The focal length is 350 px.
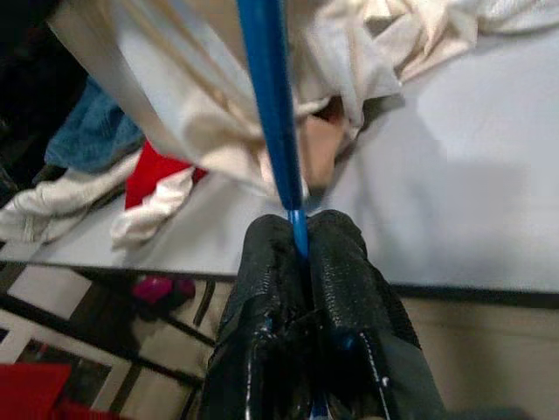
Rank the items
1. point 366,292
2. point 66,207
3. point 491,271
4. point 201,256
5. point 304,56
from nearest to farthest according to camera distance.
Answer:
point 366,292 → point 491,271 → point 304,56 → point 201,256 → point 66,207

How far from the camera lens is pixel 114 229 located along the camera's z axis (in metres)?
0.347

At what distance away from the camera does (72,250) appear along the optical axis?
457mm

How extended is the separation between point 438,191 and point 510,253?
5.1 cm

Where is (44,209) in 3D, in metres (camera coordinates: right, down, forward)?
(-0.313, 0.006, 0.456)

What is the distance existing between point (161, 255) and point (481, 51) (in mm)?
310

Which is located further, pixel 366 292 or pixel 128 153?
pixel 128 153

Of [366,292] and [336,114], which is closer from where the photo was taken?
[366,292]

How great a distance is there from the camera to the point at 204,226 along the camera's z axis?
31.7 centimetres

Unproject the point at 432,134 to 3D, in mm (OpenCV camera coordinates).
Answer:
(94, -44, 220)

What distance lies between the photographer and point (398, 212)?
196 millimetres

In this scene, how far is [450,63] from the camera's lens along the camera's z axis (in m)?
0.251

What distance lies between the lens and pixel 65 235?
50.9 cm

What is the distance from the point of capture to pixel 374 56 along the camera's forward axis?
0.758 ft

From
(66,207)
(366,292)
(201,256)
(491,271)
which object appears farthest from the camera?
(66,207)

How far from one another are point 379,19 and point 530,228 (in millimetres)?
186

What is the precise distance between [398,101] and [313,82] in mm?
77

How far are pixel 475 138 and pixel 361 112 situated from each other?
0.247ft

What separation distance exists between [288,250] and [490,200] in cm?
13.8

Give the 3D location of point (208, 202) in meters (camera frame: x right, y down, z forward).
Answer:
(-0.073, -0.002, 0.341)

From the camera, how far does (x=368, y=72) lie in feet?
0.769

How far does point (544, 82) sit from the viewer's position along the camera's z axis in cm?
20.0

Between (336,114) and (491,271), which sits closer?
(491,271)
